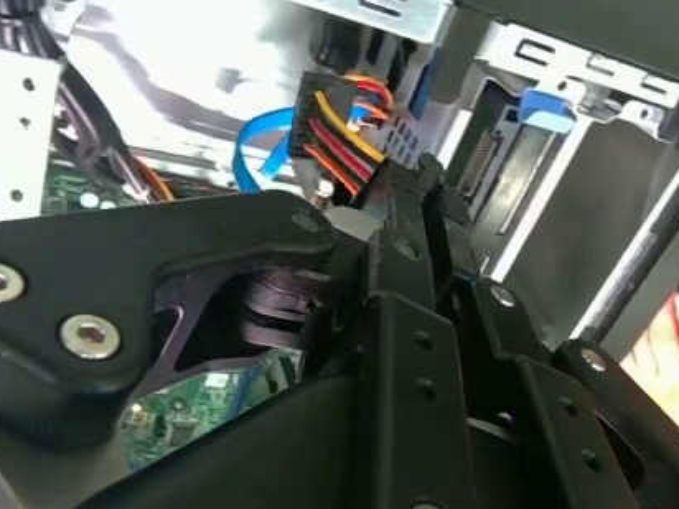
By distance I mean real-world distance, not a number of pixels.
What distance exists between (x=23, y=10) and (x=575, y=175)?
0.23 metres

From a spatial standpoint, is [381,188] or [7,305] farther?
[381,188]

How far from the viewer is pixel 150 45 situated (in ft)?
1.03

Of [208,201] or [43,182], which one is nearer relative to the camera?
[208,201]

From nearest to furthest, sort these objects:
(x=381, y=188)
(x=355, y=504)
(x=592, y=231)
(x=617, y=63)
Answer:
1. (x=355, y=504)
2. (x=381, y=188)
3. (x=617, y=63)
4. (x=592, y=231)

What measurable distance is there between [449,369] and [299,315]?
36 mm

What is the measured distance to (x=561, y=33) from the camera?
169 mm

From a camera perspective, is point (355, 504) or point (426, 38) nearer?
point (355, 504)

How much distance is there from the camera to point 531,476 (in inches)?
3.43

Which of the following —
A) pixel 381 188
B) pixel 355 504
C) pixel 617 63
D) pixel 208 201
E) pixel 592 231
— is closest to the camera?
pixel 355 504

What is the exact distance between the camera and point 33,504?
0.07 m

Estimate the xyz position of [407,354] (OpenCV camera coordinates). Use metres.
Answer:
(0.009, 0.014, 0.088)

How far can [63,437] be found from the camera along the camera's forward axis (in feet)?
0.23

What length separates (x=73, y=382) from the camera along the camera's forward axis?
0.225 ft

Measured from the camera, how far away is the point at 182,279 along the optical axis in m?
0.09

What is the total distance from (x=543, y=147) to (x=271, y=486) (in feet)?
0.57

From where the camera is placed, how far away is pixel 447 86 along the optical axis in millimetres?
174

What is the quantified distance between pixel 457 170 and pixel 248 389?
0.25m

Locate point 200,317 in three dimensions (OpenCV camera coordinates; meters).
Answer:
(-0.023, 0.010, 0.110)

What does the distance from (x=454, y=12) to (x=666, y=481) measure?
0.12m

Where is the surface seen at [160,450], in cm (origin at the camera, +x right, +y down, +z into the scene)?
(-12.1, 13.4, 45.2)

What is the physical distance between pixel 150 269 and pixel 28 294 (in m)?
0.02

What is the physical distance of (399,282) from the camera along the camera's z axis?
0.12 meters
